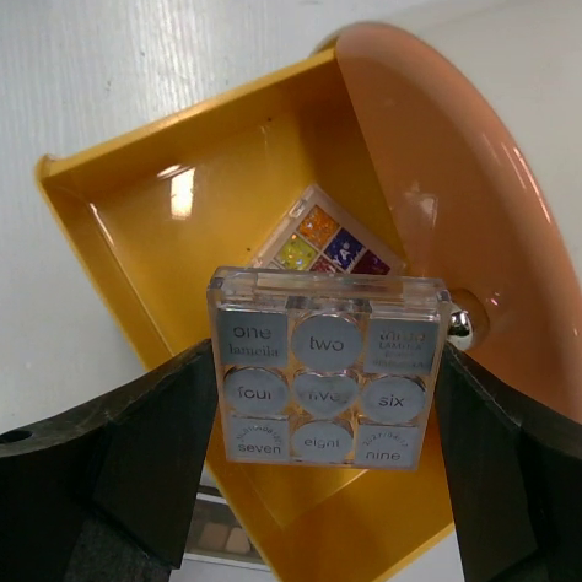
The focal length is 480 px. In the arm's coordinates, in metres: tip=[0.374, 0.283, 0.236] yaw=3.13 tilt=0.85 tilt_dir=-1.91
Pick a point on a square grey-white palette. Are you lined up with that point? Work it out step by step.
Square grey-white palette: at (324, 391)
Spot straight below the gripper: (325, 351)
Gap right in the image: about -0.004 m
Gap up in the image: about -0.008 m
Image right, in the arm's axes = (cos(yaw), sin(yaw)) = (cos(3.13), sin(3.13)) = (-1.000, 0.012)
Image up, in the arm's axes = (-sin(yaw), cos(yaw)) = (-0.012, -1.000)
Move = gap right * image right + gap up * image up = -0.004 * (-1.000, 0.012) + (-0.008) * (-0.012, -1.000) = (0.004, 0.008) m
Target = tip + move = (0.374, 0.283) + (0.004, 0.008) = (0.378, 0.291) m
Length of the move = sqrt(0.004^2 + 0.008^2) = 0.009 m
Lined up (within 0.02 m)? 0.009 < 0.02, so yes
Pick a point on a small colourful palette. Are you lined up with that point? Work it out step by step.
Small colourful palette: at (324, 243)
Spot straight below the gripper: (325, 351)
Gap right in the image: about 0.034 m
Gap up in the image: about 0.035 m
Image right, in the arm's axes = (cos(yaw), sin(yaw)) = (cos(3.13), sin(3.13)) = (-1.000, 0.012)
Image up, in the arm's axes = (-sin(yaw), cos(yaw)) = (-0.012, -1.000)
Move = gap right * image right + gap up * image up = 0.034 * (-1.000, 0.012) + 0.035 * (-0.012, -1.000) = (-0.034, -0.035) m
Target = tip + move = (0.374, 0.283) + (-0.034, -0.035) = (0.340, 0.248) m
Length of the move = sqrt((-0.034)^2 + (-0.035)^2) = 0.049 m
Lined up (within 0.02 m)? 0.049 >= 0.02, so no
